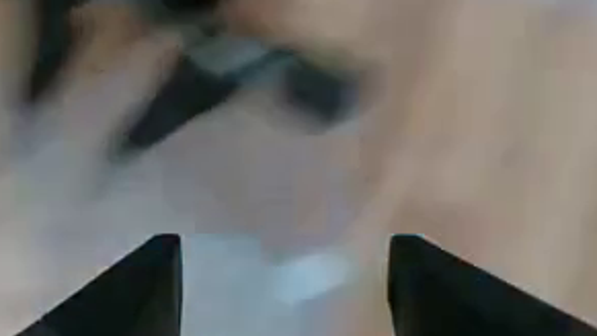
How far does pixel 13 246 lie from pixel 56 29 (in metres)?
0.128

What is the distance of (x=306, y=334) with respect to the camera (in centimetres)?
35.2

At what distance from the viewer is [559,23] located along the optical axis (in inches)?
18.23

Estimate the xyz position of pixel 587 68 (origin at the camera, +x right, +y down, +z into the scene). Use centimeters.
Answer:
(19.0, -6.6, 45.7)

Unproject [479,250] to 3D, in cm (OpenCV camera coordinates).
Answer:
(10.2, 4.7, 39.4)

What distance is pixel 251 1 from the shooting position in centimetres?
40.3

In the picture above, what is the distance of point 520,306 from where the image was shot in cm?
8.2

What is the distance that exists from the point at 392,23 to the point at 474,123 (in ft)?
0.265

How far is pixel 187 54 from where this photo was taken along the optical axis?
254mm

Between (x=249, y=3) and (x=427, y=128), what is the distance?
0.132m

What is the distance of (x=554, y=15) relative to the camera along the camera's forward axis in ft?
1.525

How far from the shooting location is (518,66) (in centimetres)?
44.2

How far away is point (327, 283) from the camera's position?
14.32 inches

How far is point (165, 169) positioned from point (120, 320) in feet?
0.972

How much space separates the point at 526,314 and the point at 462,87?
36.1 centimetres

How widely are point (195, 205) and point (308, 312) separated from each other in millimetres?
83

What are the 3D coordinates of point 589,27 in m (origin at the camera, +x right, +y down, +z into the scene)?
(0.197, -0.096, 0.470)

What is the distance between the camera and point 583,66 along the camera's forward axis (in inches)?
17.97
